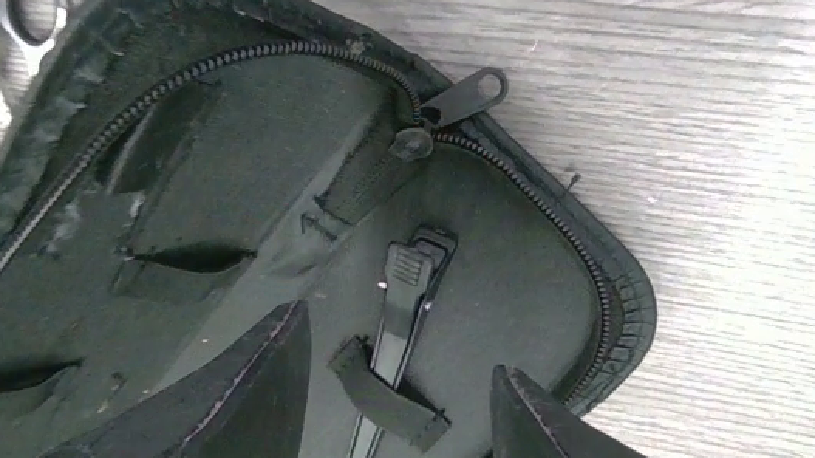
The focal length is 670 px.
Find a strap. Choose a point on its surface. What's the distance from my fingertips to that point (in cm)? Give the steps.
Where the fingertips would meet: pixel (390, 379), depth ≈ 14.9 cm
Strap: pixel (398, 413), depth ≈ 22.1 cm
Ahead = object depth − fingertip depth = 22.1 − 14.9 = 7.2 cm
Right of the fingertips ≈ 0.1 cm
Down from the fingertips ≈ 1.9 cm
Distance = √(ahead² + right² + down²) = √(7.2² + 0.1² + 1.9²) = 7.4 cm
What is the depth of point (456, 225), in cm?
19.7
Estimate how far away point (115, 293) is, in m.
0.19
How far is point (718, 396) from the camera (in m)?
0.20
